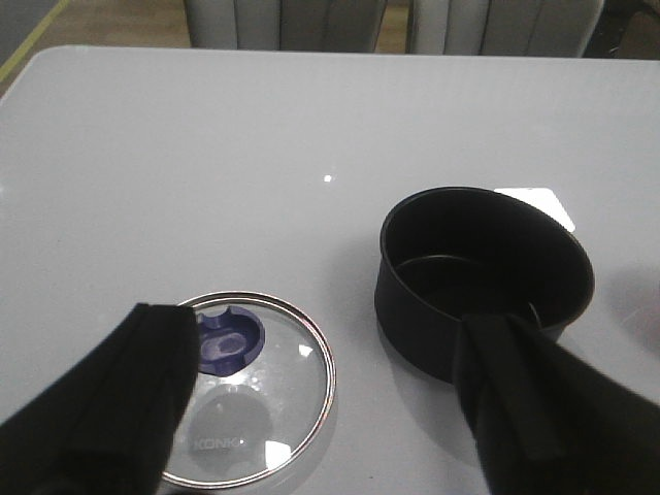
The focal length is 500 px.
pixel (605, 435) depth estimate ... 0.07 m
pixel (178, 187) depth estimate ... 0.59 m
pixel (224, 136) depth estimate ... 0.68 m
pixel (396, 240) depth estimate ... 0.48 m
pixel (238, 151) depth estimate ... 0.65 m
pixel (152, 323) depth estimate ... 0.10 m
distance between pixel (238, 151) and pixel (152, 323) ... 0.57 m
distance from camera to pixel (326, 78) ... 0.83 m
